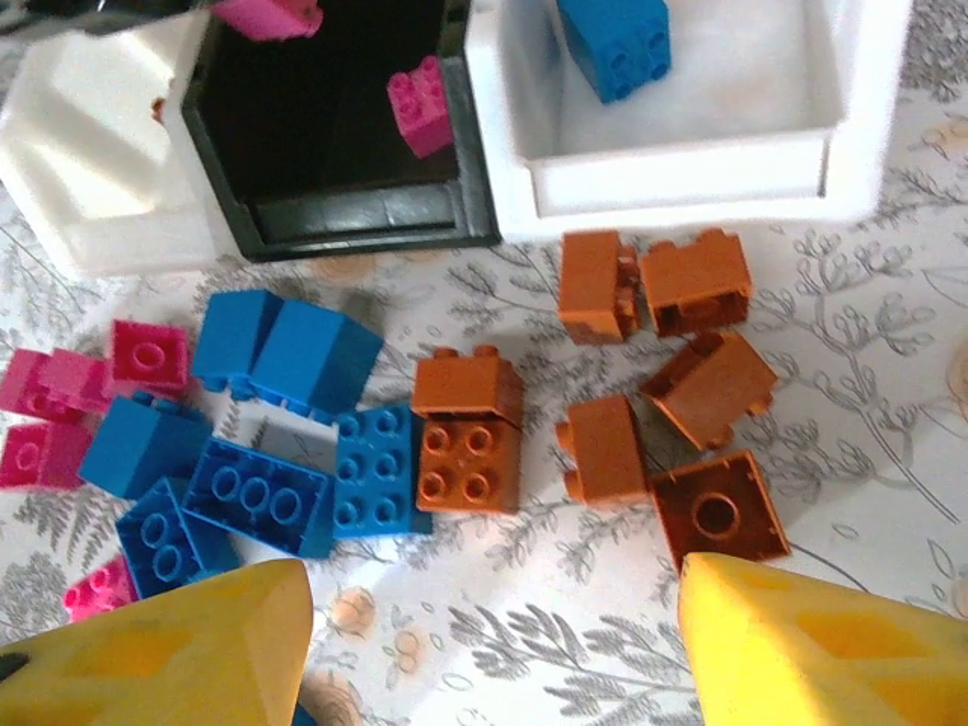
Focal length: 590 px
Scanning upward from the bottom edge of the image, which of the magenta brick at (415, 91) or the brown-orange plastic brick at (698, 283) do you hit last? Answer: the magenta brick
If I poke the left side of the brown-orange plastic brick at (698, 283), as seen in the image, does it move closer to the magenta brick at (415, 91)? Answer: no
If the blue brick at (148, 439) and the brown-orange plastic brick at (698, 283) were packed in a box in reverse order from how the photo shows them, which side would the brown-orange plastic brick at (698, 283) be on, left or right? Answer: left
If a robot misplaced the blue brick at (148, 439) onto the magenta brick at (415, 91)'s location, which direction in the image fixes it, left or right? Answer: left
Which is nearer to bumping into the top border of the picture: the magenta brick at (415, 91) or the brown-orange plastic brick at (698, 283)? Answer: the magenta brick
